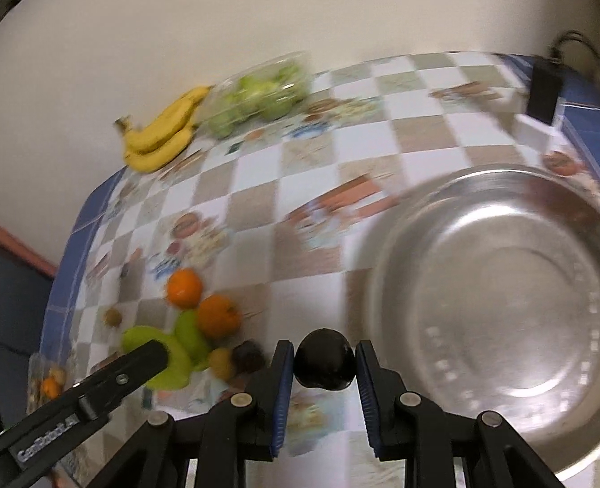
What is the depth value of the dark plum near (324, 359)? ~4.2 in
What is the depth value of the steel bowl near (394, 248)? ~7.1 in
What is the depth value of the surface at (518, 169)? ~6.5 in
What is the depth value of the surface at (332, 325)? ~7.8 in
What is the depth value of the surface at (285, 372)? ~3.6 in
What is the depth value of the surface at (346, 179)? ~10.4 in
